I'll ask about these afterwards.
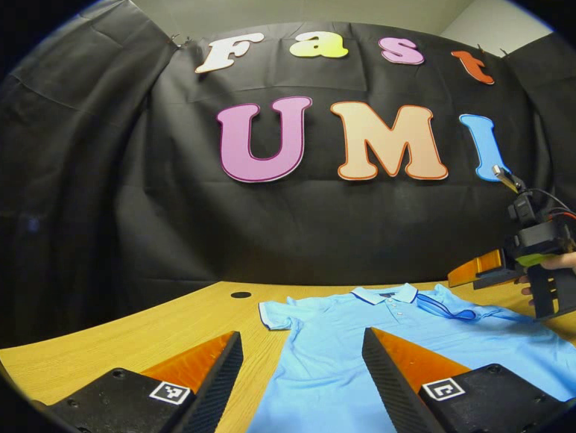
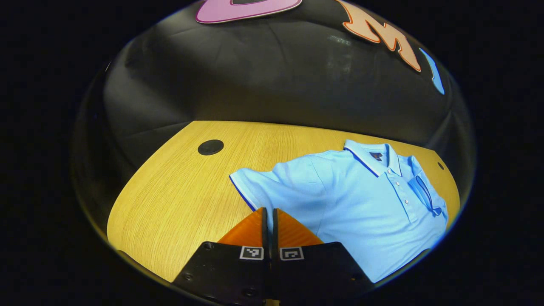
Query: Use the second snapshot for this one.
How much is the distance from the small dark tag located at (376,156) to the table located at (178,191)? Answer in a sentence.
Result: My estimate is 37.5 centimetres.
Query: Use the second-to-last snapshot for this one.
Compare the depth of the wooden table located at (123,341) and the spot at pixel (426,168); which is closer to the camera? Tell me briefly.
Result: The wooden table located at (123,341), I think.
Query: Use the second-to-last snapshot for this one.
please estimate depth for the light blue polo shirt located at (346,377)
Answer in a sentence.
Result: The camera is 17.8 centimetres from the light blue polo shirt located at (346,377).
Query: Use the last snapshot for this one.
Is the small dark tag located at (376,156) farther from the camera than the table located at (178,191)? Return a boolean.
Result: True
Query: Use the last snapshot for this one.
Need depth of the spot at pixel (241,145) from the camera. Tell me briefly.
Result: Looks like 25.6 centimetres.
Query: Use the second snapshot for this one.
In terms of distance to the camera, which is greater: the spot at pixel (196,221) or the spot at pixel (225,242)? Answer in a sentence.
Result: It's the spot at pixel (196,221).
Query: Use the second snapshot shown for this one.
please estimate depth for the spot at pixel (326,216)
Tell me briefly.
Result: Around 13.9 centimetres.
